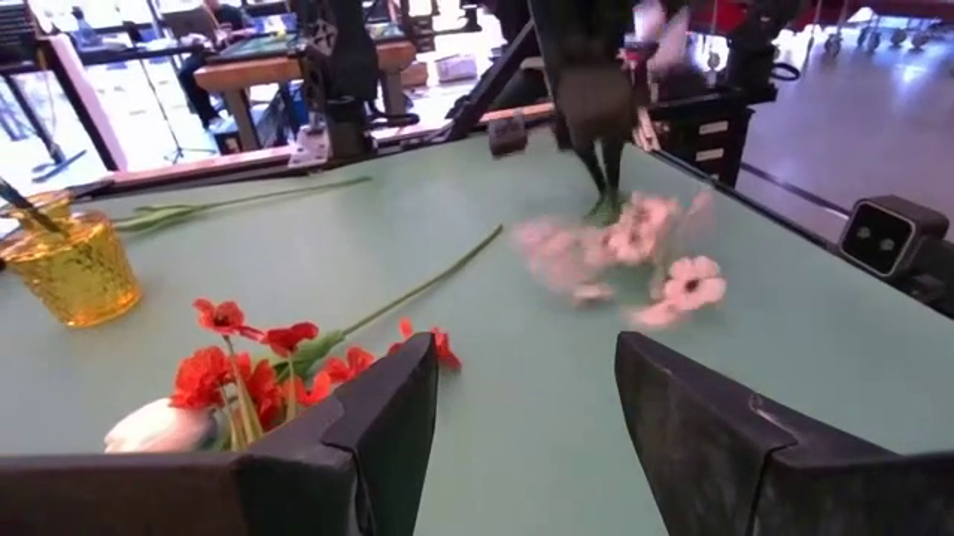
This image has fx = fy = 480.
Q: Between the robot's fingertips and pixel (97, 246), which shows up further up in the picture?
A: Pixel (97, 246) is further up in the picture.
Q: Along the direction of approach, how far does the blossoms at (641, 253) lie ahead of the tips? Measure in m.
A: The approach-axis offset between the TCP and the blossoms at (641, 253) is 0.249 meters.
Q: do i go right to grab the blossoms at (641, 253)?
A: Yes.
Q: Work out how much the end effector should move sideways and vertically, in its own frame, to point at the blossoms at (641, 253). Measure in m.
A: In gripper coordinates, pointing the fingers straight at the blossoms at (641, 253) calls for a shift of 0.109 meters right and 0.055 meters down.
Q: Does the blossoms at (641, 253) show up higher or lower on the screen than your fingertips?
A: The blossoms at (641, 253) is higher in the image.
